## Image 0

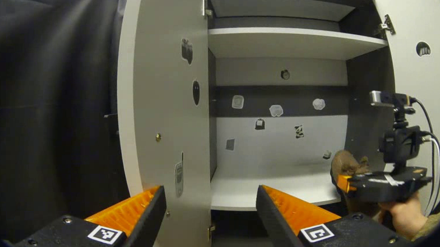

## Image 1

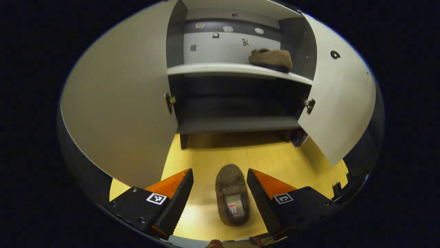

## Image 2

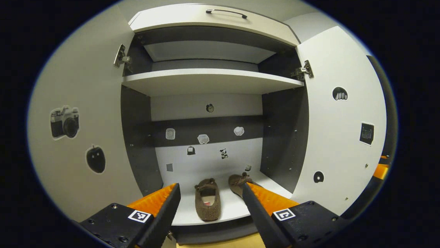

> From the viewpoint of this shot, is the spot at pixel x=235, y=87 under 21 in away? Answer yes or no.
Yes.
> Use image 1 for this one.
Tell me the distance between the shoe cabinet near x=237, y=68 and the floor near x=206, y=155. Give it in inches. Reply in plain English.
From the shoe cabinet near x=237, y=68 to the floor near x=206, y=155 it is 12.6 in.
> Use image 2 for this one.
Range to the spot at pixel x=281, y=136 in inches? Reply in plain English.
Relative to the camera, the spot at pixel x=281, y=136 sits at a depth of 17.6 in.
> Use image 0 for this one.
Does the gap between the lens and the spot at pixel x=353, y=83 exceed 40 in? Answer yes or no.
No.
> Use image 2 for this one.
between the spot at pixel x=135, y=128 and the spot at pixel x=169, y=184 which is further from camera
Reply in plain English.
Comparing how far the spot at pixel x=135, y=128 and the spot at pixel x=169, y=184 are from the camera, the farther is the spot at pixel x=169, y=184.
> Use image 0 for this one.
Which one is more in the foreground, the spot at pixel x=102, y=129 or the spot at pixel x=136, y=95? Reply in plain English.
Weighing the spot at pixel x=102, y=129 against the spot at pixel x=136, y=95 for camera distance, the nearer is the spot at pixel x=136, y=95.
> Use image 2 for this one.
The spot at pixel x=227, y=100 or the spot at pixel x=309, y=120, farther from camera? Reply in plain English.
Given the spot at pixel x=227, y=100 and the spot at pixel x=309, y=120, the farther one from the lens is the spot at pixel x=227, y=100.
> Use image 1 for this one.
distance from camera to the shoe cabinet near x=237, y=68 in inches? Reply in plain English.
Relative to the camera, the shoe cabinet near x=237, y=68 sits at a depth of 9.1 in.
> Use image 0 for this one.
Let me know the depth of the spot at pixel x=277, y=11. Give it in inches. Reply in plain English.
The distance between the lens and the spot at pixel x=277, y=11 is 20.1 in.
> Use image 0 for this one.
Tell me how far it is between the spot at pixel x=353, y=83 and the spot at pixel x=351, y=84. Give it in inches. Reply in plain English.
The Euclidean distance from the spot at pixel x=353, y=83 to the spot at pixel x=351, y=84 measures 0.7 in.
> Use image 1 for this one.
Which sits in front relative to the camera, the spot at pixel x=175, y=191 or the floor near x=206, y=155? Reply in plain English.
Of the spot at pixel x=175, y=191 and the floor near x=206, y=155, nearest the camera position is the spot at pixel x=175, y=191.
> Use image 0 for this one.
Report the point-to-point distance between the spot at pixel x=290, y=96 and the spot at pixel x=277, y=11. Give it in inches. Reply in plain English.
The vector from the spot at pixel x=290, y=96 to the spot at pixel x=277, y=11 has a length of 13.6 in.
